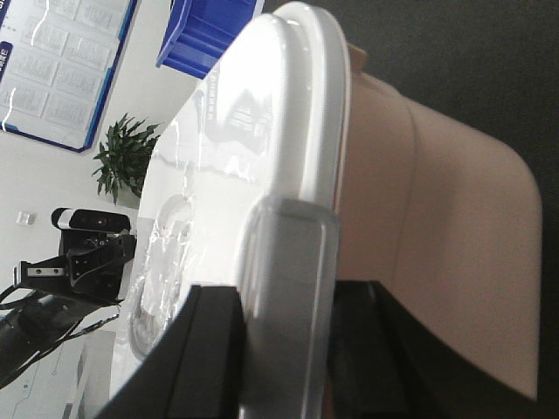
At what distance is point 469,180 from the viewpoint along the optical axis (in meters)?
0.164

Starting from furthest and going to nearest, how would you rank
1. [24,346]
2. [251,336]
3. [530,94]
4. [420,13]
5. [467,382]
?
1. [24,346]
2. [420,13]
3. [530,94]
4. [251,336]
5. [467,382]

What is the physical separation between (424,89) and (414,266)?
224 mm

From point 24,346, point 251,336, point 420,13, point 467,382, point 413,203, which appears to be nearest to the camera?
point 467,382

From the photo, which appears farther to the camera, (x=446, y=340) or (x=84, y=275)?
(x=84, y=275)

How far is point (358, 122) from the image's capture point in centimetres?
13.7

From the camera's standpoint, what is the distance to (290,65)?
4.69 inches

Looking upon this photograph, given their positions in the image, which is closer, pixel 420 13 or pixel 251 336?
pixel 251 336

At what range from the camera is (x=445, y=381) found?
71 mm

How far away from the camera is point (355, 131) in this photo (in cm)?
13.7

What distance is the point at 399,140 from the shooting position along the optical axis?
0.484ft

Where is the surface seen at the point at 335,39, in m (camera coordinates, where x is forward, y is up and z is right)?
(0.122, 0.043, 0.015)

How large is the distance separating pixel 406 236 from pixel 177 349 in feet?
0.299

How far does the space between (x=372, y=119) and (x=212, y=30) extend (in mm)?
1026

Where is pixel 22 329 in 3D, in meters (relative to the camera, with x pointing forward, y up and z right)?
(0.479, -0.151, -0.286)

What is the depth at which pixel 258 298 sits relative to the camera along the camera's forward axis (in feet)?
0.309

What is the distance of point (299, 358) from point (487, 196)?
11.0 cm

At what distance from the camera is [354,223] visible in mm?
136

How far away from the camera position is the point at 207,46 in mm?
1142

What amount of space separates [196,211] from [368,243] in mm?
68

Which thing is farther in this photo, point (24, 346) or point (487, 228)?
point (24, 346)

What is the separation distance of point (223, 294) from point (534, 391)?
14.9 cm

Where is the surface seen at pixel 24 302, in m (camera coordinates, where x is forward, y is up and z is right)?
(0.478, -0.121, -0.283)
